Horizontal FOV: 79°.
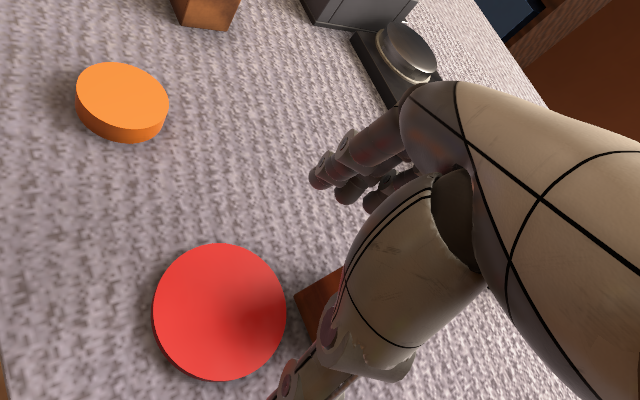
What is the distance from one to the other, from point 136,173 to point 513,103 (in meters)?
0.254

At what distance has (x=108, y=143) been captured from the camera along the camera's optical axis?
0.274 meters

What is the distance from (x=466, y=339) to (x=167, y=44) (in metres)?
0.392

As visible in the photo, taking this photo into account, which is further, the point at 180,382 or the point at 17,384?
the point at 180,382

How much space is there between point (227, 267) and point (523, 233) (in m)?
0.231

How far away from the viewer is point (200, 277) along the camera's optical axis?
0.256 metres

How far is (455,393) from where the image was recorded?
1.098 ft

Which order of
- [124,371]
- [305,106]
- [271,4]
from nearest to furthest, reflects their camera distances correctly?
[124,371], [305,106], [271,4]

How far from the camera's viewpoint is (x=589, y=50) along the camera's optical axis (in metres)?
2.495

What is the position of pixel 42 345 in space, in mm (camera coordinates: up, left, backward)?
(-77, 146, -203)

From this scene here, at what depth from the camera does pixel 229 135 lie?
0.335 meters

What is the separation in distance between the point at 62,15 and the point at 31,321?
236 millimetres

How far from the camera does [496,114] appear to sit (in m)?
0.088

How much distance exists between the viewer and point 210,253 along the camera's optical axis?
267mm

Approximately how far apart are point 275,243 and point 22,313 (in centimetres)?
16.2

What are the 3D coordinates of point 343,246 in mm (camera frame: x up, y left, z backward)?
(-42, -21, -345)

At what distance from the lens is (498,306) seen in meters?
0.423

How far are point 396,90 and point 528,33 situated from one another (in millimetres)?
1419

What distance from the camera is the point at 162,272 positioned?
0.252 m

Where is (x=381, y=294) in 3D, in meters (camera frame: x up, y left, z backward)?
(-0.023, -0.015, -0.092)

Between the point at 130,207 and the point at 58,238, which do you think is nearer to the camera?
the point at 58,238

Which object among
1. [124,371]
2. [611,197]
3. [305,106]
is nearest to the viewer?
[611,197]

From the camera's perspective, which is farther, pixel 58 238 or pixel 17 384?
pixel 58 238
